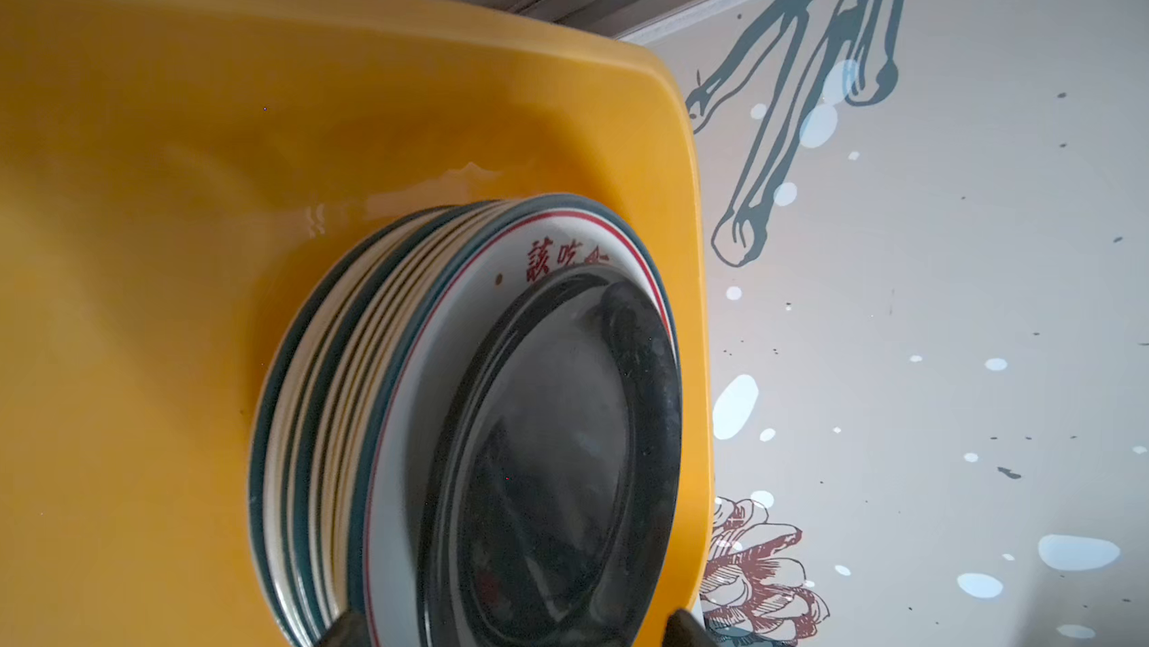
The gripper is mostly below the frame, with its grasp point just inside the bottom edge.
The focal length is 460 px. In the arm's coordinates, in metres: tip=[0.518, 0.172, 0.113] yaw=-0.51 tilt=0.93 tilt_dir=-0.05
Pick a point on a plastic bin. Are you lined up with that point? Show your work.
Plastic bin: at (75, 326)
Going straight down, the gripper lands at: (418, 585)
Offset right in the picture ≈ -0.049 m
Offset up in the picture ≈ 0.059 m
Picture right, in the arm's axes = (cos(yaw), sin(yaw)) = (cos(-0.51), sin(-0.51)) = (0.873, -0.488)
Picture up, in the arm's axes = (-sin(yaw), cos(yaw)) = (0.488, 0.873)
Move = offset right · picture right + offset up · picture up = -0.049 · (0.873, -0.488) + 0.059 · (0.488, 0.873) = (-0.014, 0.075) m
New position = tip + move = (0.518, 0.172) + (-0.014, 0.075) = (0.504, 0.247) m
Length of the move = √((-0.014)² + 0.075²) = 0.076 m
Lined up (within 0.02 m)? 0.076 ≥ 0.02, so no
